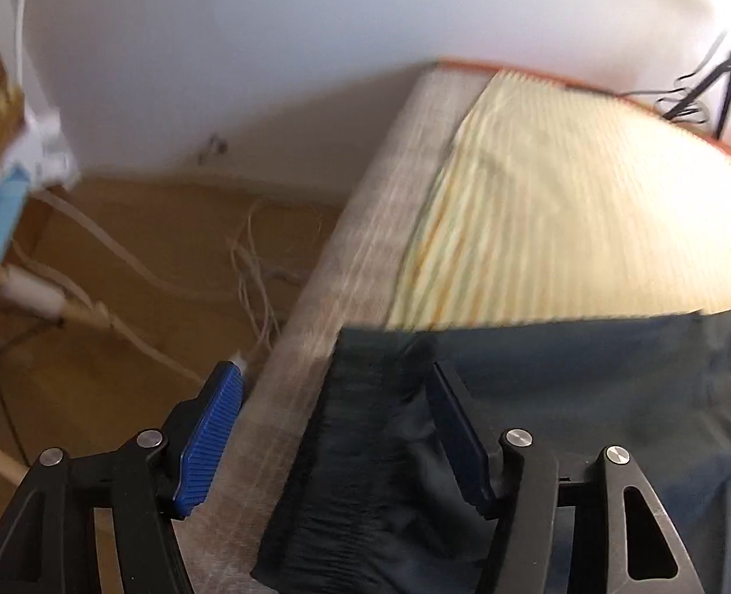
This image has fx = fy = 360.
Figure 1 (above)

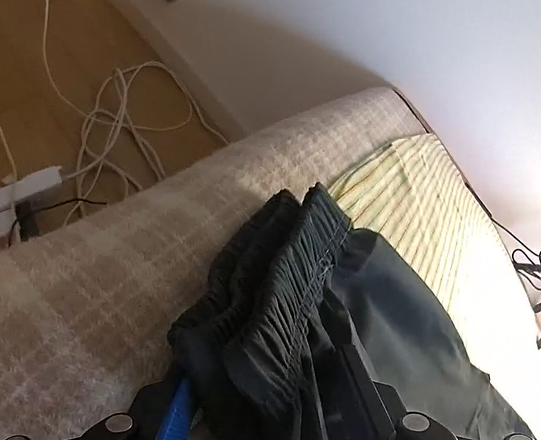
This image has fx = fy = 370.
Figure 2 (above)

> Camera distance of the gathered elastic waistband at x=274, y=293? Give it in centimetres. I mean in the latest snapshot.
Around 10.8 centimetres
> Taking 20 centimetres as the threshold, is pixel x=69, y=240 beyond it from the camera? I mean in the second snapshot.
No
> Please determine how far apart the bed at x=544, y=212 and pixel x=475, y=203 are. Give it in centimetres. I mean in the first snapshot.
Around 4.5 centimetres
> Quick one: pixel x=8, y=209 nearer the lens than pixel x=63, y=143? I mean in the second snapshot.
Yes
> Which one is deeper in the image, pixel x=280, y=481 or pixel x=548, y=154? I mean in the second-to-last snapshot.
Pixel x=548, y=154
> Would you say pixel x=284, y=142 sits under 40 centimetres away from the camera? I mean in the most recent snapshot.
Yes
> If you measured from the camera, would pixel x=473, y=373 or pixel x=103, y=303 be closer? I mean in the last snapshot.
Pixel x=103, y=303
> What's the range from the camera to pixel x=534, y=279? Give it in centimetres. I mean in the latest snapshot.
Around 54.1 centimetres
